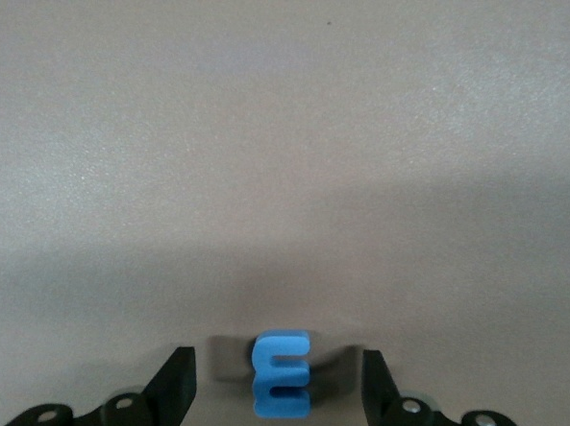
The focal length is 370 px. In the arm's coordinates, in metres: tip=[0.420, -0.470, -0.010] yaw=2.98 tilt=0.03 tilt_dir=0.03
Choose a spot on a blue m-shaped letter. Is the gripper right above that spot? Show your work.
Blue m-shaped letter: at (281, 374)
Spot straight below the gripper: (278, 374)
Gap right in the picture ≈ 0.002 m
Gap up in the picture ≈ 0.005 m
Picture right, in the arm's axes = (cos(yaw), sin(yaw)) = (cos(2.98), sin(2.98)) = (-0.987, 0.161)
Picture up, in the arm's axes = (-sin(yaw), cos(yaw)) = (-0.161, -0.987)
Move = gap right × picture right + gap up × picture up = 0.002 × (-0.987, 0.161) + 0.005 × (-0.161, -0.987) = (-0.003, -0.005) m
New position = tip + move = (0.420, -0.470) + (-0.003, -0.005) = (0.417, -0.475) m
Length of the move = √((-0.003)² + (-0.005)²) = 0.006 m
Lined up (within 0.02 m)? 0.006 < 0.02, so yes
